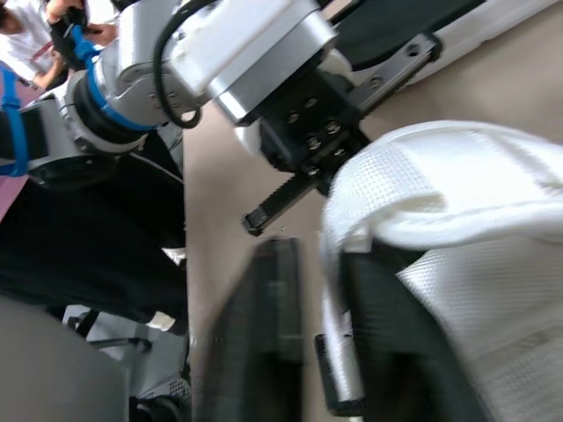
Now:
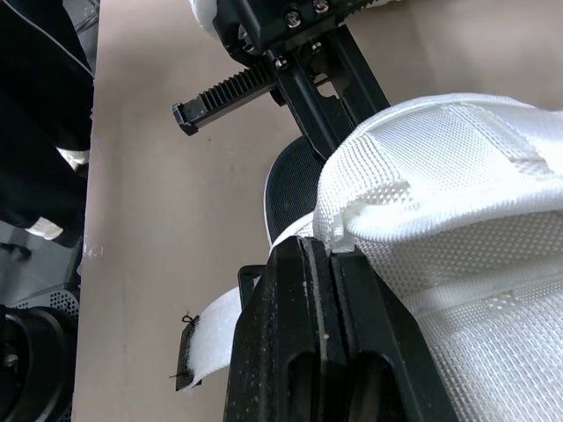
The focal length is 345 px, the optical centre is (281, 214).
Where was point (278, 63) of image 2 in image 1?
[312, 173]
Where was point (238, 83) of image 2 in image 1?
[287, 189]
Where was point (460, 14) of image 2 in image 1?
[473, 79]
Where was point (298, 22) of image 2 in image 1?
[318, 143]
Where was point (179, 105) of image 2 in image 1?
[246, 216]
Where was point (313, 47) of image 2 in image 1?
[337, 153]
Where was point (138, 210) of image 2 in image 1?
hidden
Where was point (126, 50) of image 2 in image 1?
[204, 170]
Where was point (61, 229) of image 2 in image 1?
[173, 320]
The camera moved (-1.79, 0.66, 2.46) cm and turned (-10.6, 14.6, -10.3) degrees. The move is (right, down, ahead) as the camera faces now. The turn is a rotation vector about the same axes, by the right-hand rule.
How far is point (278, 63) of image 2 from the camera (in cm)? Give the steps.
Match in image 1: (312, 173)
Lens distortion: small
With the camera's turn undone = (312, 173) rotated by (10.6, -14.6, 10.3) degrees = (236, 104)
Disparity in x = 236 - 278 = -42 px
Pixels from centre = 236 - 281 = -45 px
Depth = (focal length · move right - pixels from centre · move ahead) / disparity = (345 · (-1.79) - (-45) · 2.46) / (-42) = (-617.55 - (-110.7)) / (-42) = -506.85 / (-42) = 12.1 cm
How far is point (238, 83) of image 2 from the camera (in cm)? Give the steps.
Match in image 1: (287, 189)
Lens distortion: small
With the camera's turn undone = (287, 189) rotated by (10.6, -14.6, 10.3) degrees = (207, 115)
Disparity in y = 115 - 83 = 32 px
Pixels from centre = 115 - 214 = -99 px
Depth = (focal length · move down - pixels from centre · move ahead) / disparity = (345 · 0.66 - (-99) · 2.46) / 32 = (227.7 - (-243.54)) / 32 = 471.24 / 32 = 14.7 cm
